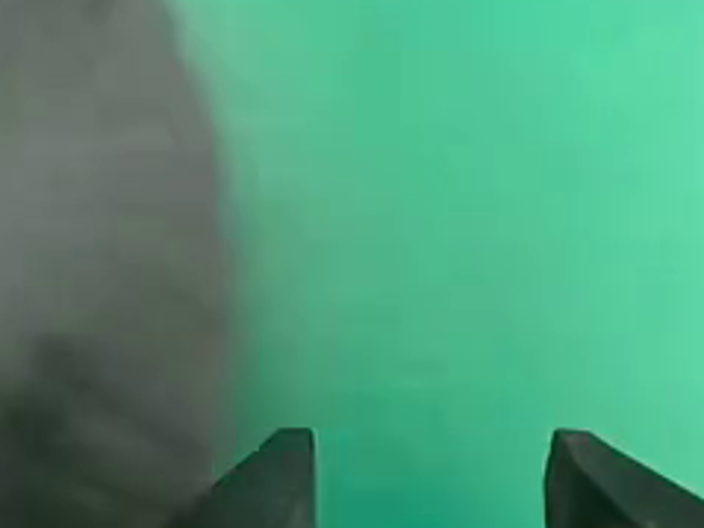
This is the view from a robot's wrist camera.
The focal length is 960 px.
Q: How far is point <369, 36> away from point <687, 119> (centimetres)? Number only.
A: 5.7
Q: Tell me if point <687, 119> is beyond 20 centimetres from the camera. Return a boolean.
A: false
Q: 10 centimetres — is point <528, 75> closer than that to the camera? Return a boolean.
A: false
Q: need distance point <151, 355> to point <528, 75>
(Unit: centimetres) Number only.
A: 8.0
